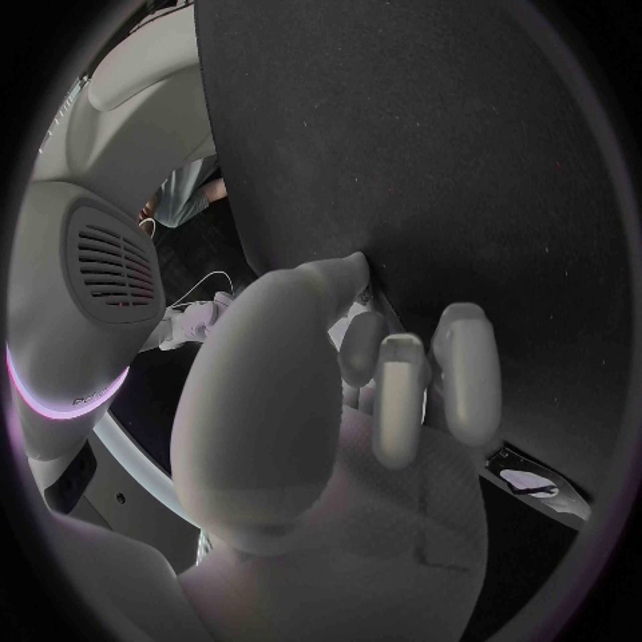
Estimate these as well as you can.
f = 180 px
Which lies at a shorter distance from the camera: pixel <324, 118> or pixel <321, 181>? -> Pixel <324, 118>
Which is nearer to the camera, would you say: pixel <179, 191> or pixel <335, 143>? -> Pixel <335, 143>
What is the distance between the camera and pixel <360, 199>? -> Roughly 0.092 m
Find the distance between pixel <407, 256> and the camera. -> Roughly 0.094 m
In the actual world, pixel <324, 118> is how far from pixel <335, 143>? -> Roughly 0.012 m
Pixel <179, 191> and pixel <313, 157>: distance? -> Roughly 0.731 m
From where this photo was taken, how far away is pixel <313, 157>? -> Roughly 0.091 m
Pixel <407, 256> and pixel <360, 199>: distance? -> Roughly 0.037 m
